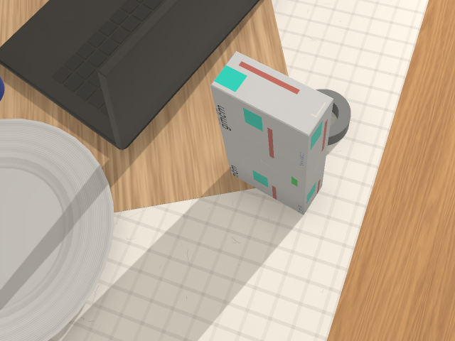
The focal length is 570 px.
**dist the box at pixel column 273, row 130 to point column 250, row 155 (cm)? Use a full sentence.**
The actual distance between the box at pixel column 273, row 130 and point column 250, row 155 is close to 7.6 centimetres.

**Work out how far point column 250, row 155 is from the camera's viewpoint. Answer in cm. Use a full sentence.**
From the lens, point column 250, row 155 is about 49.7 centimetres away.

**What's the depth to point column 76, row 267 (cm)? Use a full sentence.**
The distance from the camera to point column 76, row 267 is 54.1 centimetres.

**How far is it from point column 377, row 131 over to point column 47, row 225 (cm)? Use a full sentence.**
Point column 47, row 225 lies at a distance from point column 377, row 131 of about 34.6 centimetres.

